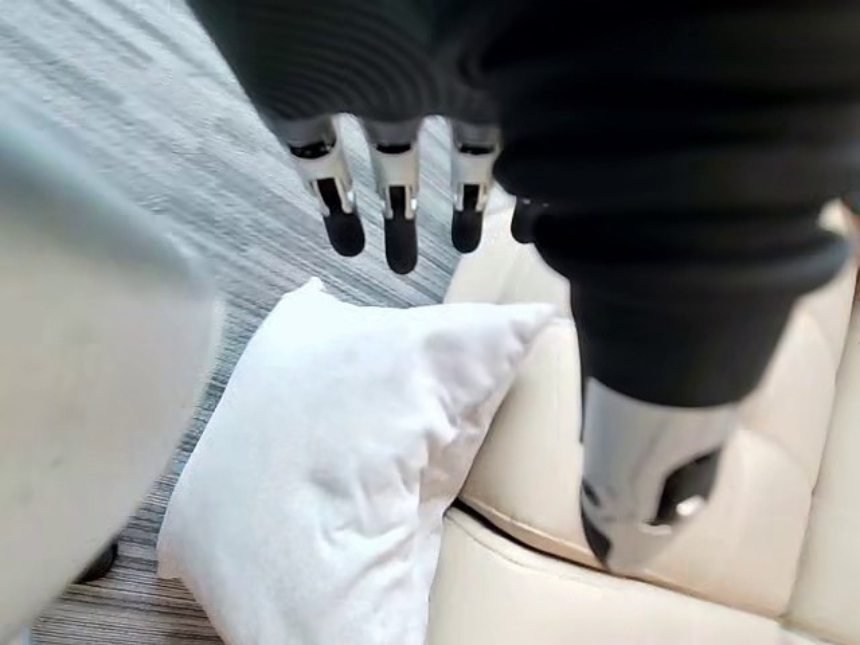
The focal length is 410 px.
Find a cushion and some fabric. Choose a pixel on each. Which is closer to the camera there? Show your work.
Cushion: at (735, 556), depth ≈ 44.1 cm
Fabric: at (327, 469), depth ≈ 30.8 cm
Compare the depths: 30.8 < 44.1
Answer: fabric
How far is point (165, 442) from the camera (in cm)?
20.3
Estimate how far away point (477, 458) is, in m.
0.394
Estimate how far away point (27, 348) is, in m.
0.143
